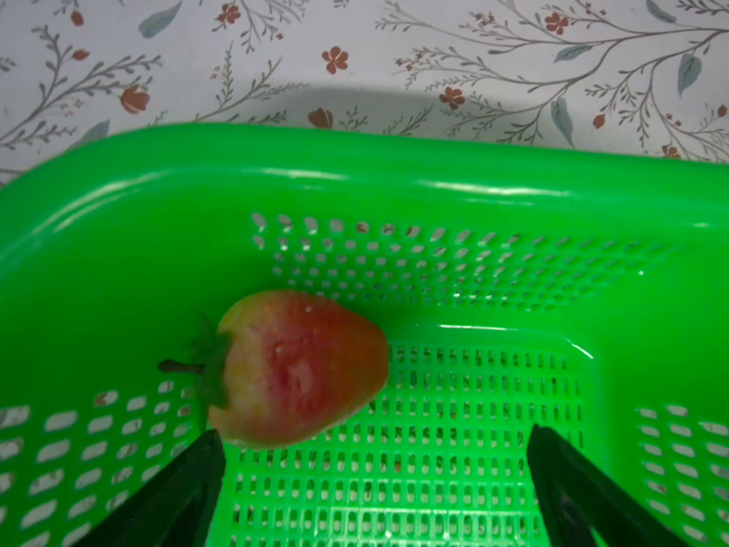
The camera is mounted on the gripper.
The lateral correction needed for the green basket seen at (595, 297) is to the right.
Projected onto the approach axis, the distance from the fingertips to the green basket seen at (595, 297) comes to 2.0in.
